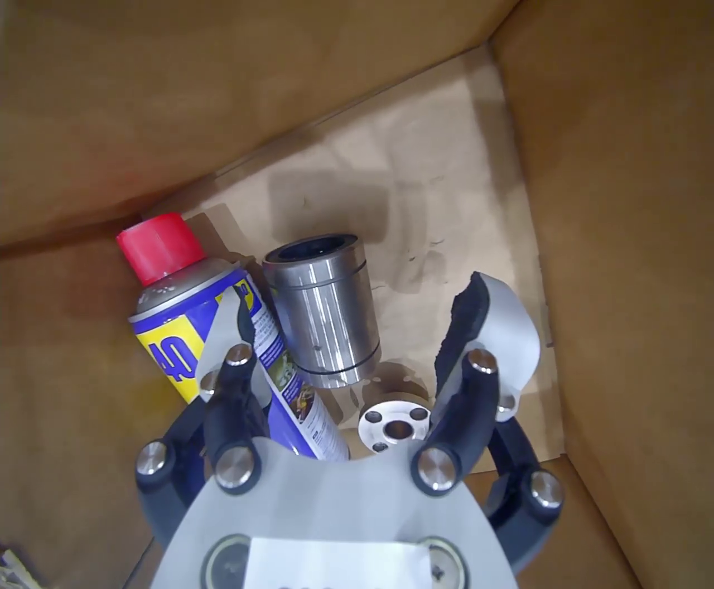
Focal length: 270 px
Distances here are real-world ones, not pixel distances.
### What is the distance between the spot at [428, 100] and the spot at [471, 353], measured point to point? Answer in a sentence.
The distance of the spot at [428, 100] from the spot at [471, 353] is about 122mm.

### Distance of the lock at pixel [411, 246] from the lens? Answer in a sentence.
I can't tell, because I don't see any lock.

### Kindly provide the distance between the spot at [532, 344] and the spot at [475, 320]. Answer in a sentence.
As the crow flies, the spot at [532, 344] to the spot at [475, 320] is 17mm.

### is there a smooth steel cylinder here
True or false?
true

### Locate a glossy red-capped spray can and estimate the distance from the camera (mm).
[184, 295], 119mm

